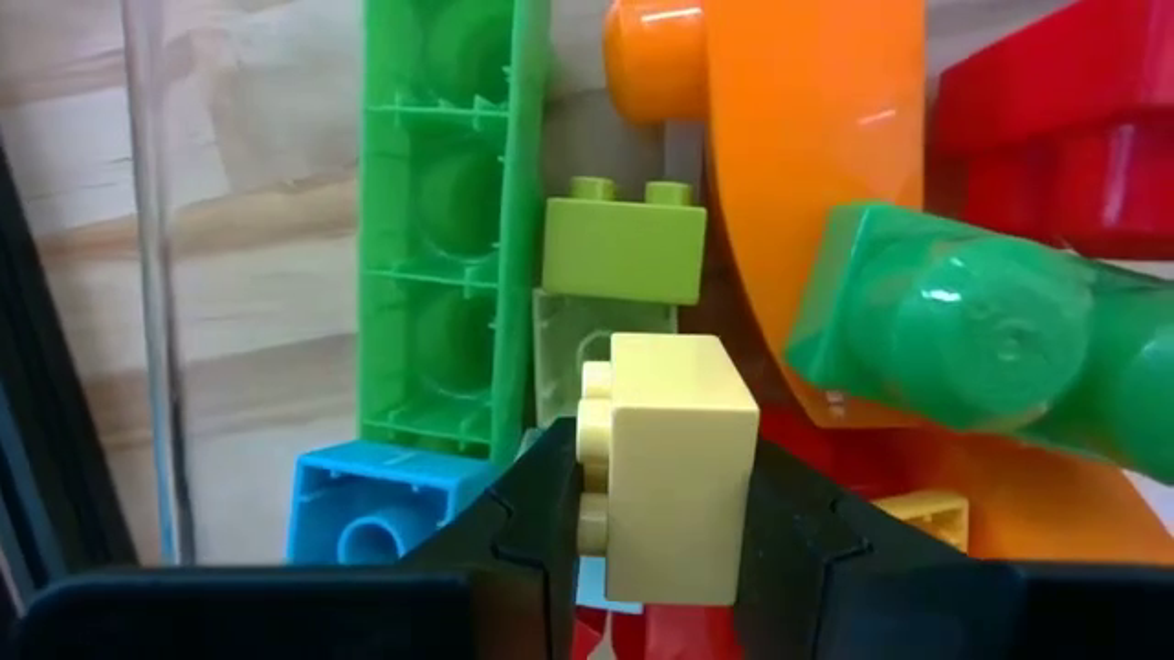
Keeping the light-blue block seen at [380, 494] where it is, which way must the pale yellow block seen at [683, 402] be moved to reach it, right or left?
left

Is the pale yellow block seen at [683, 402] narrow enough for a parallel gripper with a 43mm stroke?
Yes

